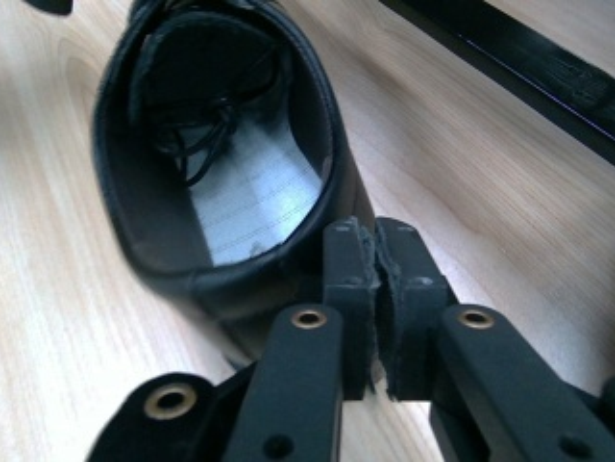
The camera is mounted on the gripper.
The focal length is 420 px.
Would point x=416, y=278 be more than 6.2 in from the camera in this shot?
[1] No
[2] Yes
1
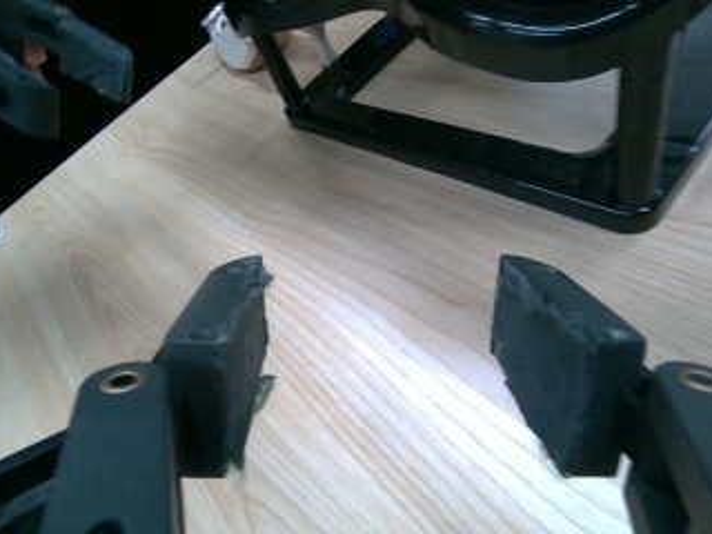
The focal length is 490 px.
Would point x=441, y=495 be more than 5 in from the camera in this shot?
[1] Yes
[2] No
1
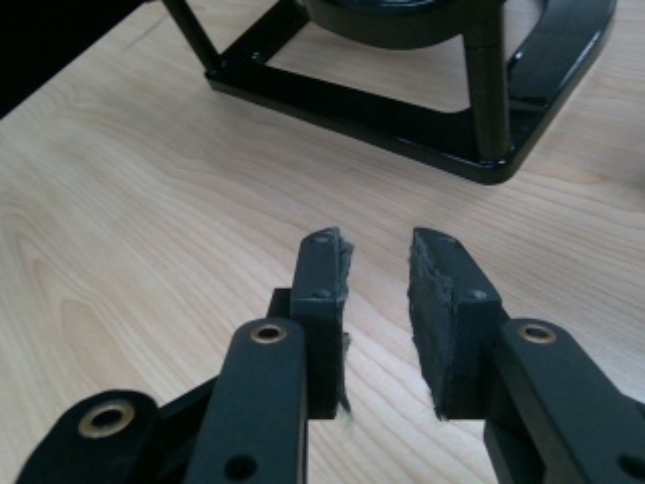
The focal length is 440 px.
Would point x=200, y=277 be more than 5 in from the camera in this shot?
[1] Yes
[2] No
1
